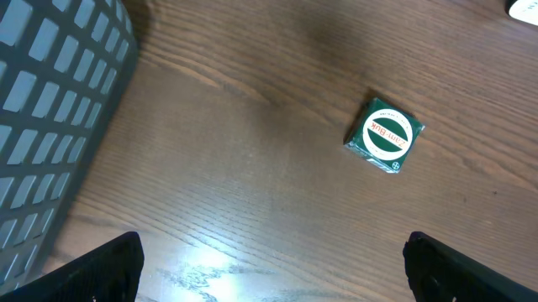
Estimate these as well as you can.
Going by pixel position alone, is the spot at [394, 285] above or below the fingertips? Below.
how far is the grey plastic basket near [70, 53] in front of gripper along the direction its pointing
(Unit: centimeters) ~14.0cm.
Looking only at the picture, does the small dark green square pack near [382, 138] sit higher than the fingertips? Yes.
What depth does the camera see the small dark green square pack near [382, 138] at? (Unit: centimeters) ~29.8cm.
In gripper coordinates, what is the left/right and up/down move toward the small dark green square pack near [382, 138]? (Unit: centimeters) Right by 12.2cm, down by 4.6cm.
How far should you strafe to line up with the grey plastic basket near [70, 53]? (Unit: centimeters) Left by 14.8cm.
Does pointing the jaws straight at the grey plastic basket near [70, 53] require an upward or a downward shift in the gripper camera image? Up.
